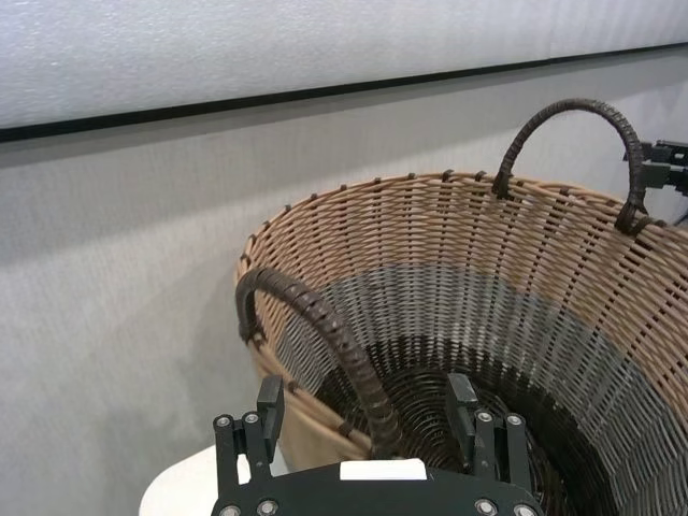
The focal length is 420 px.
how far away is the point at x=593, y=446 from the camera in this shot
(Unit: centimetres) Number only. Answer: 42.7
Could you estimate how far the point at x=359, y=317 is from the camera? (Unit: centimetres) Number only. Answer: 56.7
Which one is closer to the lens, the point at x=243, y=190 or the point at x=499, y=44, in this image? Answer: point at x=243, y=190
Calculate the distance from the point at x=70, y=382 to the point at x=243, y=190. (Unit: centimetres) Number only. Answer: 30.2
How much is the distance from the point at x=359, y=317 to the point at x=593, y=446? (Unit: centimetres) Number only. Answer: 29.5
